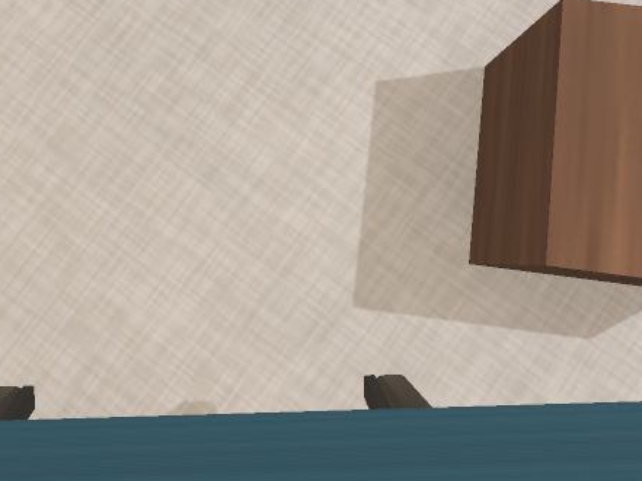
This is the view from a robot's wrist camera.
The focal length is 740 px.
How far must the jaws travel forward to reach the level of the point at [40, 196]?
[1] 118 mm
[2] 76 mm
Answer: [2] 76 mm
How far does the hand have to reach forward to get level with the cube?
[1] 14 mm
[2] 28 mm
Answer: [1] 14 mm
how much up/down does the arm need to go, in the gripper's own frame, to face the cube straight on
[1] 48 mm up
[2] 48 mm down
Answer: [1] 48 mm up
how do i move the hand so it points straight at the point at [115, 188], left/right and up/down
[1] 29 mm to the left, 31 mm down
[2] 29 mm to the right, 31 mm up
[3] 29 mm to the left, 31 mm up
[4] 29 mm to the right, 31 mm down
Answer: [3] 29 mm to the left, 31 mm up
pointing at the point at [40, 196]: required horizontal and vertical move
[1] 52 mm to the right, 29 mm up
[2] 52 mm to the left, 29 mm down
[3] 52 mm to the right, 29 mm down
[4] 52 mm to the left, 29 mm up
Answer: [4] 52 mm to the left, 29 mm up
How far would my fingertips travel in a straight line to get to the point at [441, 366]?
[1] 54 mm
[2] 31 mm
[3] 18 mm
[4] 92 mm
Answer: [4] 92 mm
